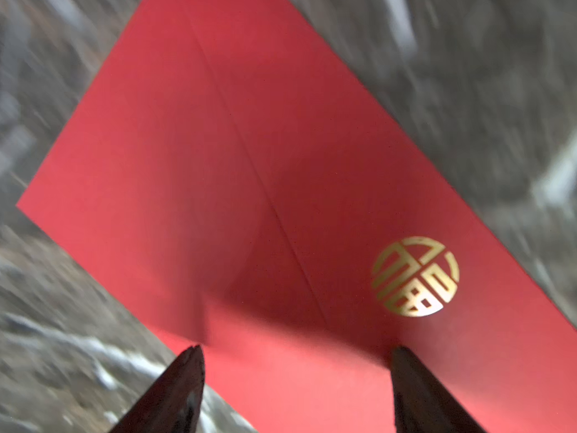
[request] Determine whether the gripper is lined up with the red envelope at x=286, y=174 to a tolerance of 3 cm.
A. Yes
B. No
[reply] B. No
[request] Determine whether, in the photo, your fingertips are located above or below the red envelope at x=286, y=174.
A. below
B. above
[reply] A. below
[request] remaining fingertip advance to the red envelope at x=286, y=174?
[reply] 0.6 in
